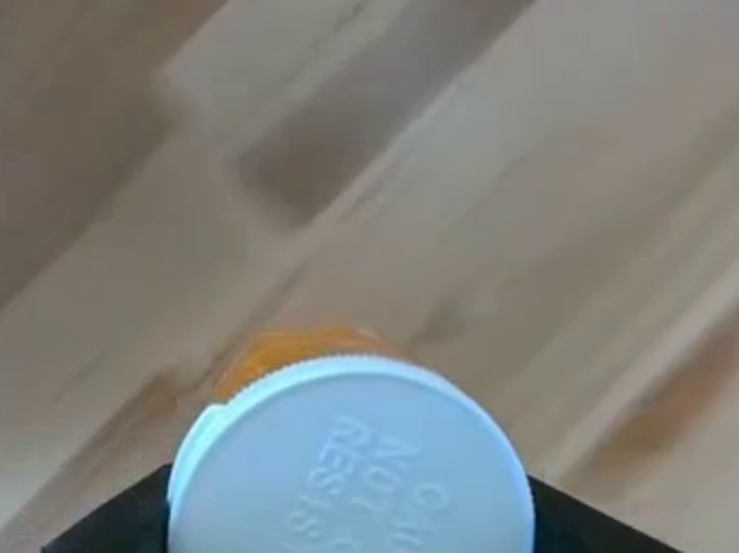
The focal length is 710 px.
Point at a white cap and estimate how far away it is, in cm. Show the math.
Location: (353, 510)
Endpoints: (169, 533), (532, 533)
Span in the image = 532 - 169 = 363 px
Physical span ≈ 4.5 cm
Distance = focal length * physical span / span in the image = 710 * 4.5 / 363 = 8.8 cm
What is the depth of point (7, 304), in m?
0.150
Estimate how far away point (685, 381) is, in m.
0.178
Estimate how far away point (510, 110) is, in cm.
15.8
